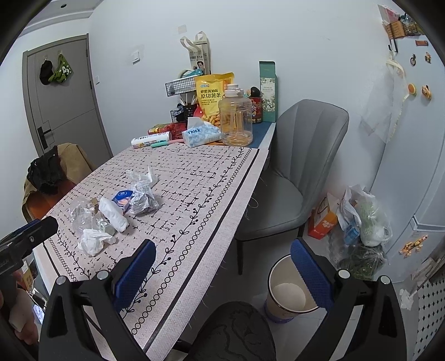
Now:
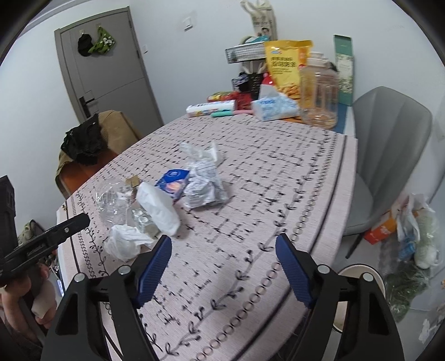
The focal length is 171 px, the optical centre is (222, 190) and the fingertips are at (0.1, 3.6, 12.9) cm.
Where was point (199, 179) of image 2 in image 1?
[138, 193]
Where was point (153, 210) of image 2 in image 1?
[110, 214]
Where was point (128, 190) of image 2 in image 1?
[91, 206]
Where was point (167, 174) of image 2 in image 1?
[117, 194]
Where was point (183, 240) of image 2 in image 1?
[131, 235]
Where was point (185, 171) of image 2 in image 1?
[130, 191]
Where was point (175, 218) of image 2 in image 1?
[124, 220]
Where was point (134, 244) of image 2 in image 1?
[99, 240]
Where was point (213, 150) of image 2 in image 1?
[150, 173]
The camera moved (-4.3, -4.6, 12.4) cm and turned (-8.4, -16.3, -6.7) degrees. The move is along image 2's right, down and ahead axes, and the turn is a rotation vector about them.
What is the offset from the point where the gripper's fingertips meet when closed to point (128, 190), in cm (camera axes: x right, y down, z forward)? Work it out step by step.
In image 1: (91, 206)
Lens distortion: too large to triangulate
Estimated depth: about 28.2 cm
Right of the camera: about -17.4 cm
Down from the camera: about -0.1 cm
From the fingertips = (right, down, depth) - fingertips = (-17.4, -0.1, 28.2) - (0.1, 3.6, 12.9) = (-17.5, -3.7, 15.3) cm
Would the fingertips close on that exact spot? no
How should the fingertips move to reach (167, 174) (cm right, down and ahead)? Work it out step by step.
In image 1: (117, 194)
Lens distortion: large, but it mostly cancels out here
With the camera's turn undone = (117, 194) rotated by (8.4, 16.3, 6.7) degrees = (176, 161)
Disparity in y = 161 - 174 = -13 px
Pixels from centre = 161 - 190 = -29 px
Depth = (focal length * move down - pixels from centre * move ahead) / disparity = (171 * (-4.6) - (-29) * 12.4) / (-13) = (-786.6 - (-359.6)) / (-13) = -427 / (-13) = 32.8 cm
Right of the camera: about -11.1 cm
Down from the camera: about -3.2 cm
From the fingertips = (right, down, depth) - fingertips = (-11.1, -3.2, 32.8) - (0.1, 3.6, 12.9) = (-11.2, -6.8, 19.9) cm
Would the fingertips close on that exact spot? no
